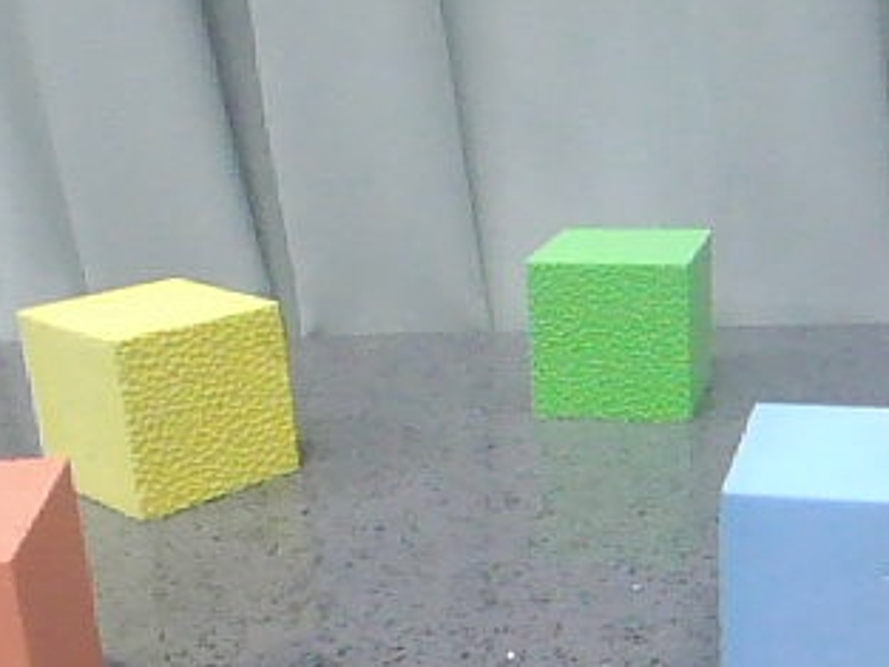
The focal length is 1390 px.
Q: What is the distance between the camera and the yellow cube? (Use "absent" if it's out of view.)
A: approx. 43.9 centimetres
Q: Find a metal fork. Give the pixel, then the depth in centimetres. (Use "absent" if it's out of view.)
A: absent
